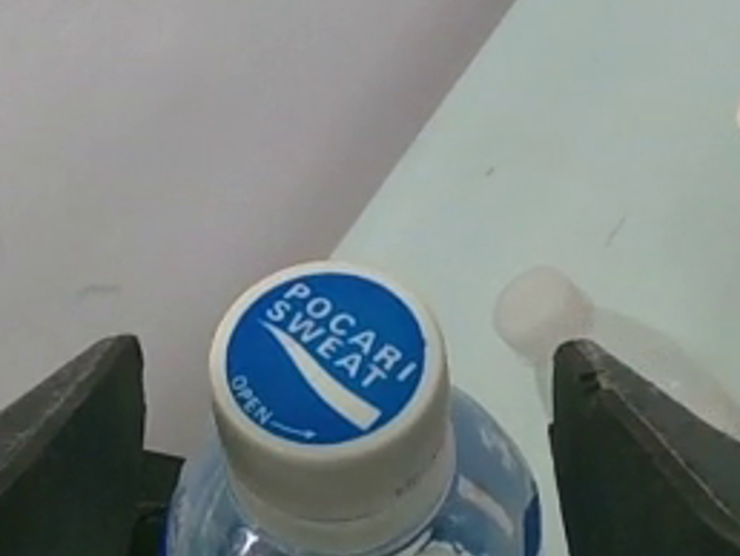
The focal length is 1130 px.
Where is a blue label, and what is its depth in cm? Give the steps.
Location: (325, 356)
Edges: (225, 358), (425, 358)
Span in the image = 425 - 225 = 200 px
Actual span ~ 2.4 cm
Distance = focal length * actual span / span in the image = 1130 * 2.4 / 200 = 13.6 cm
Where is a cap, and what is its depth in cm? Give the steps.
Location: (543, 308)
Edges: (509, 346), (572, 283)
Span in the image = sqrt((572 - 509)**2 + (346 - 283)**2) = 89 px
Actual span ~ 3.1 cm
Distance = focal length * actual span / span in the image = 1130 * 3.1 / 89 = 39.4 cm
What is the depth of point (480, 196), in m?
0.813
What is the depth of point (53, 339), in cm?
85.5
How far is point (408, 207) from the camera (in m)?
0.862
